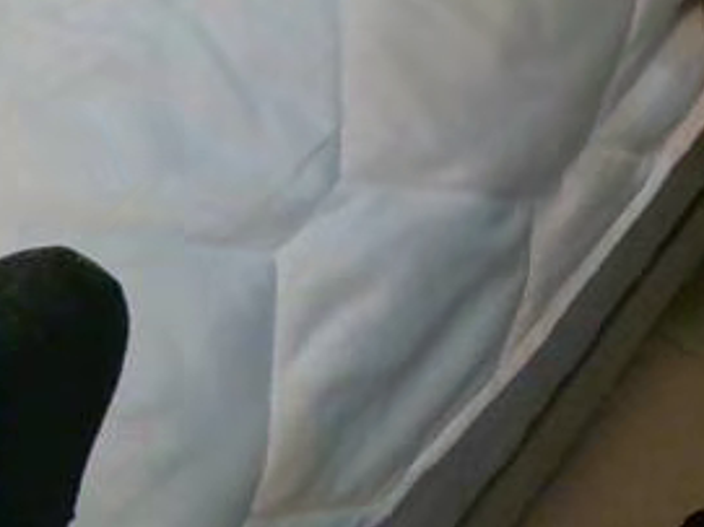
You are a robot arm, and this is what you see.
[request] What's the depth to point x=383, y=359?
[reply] 34.8 centimeters
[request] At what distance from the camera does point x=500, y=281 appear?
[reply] 38.5 centimeters
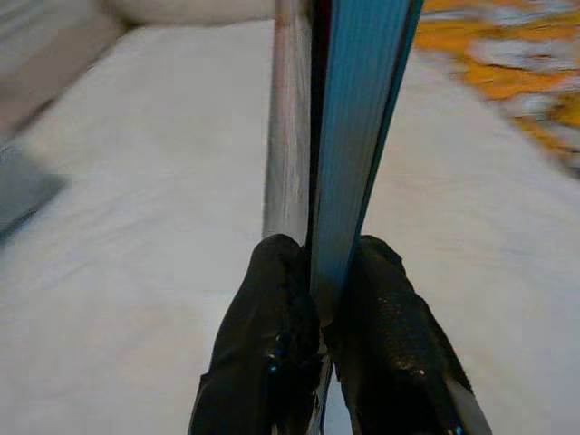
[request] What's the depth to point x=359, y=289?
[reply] 7.1 centimeters
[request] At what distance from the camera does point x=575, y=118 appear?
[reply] 49.1 centimeters
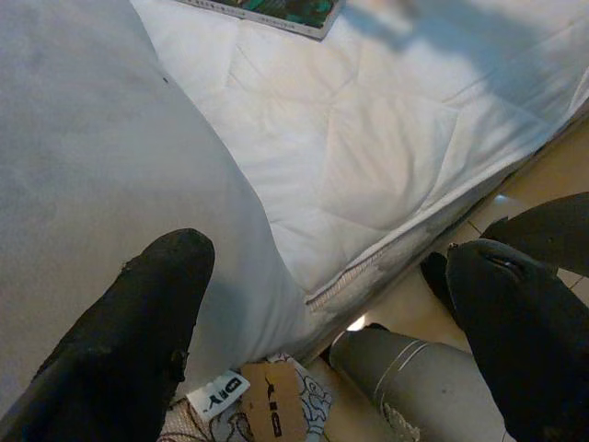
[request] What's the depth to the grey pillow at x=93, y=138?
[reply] 14.4 centimeters
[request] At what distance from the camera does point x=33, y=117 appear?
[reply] 13.4 centimeters
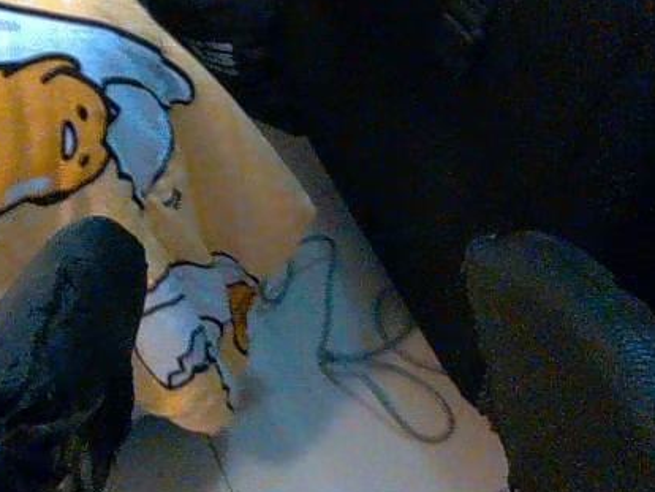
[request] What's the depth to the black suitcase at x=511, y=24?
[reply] 56.7 centimeters
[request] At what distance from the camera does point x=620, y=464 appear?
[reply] 7.0 centimeters
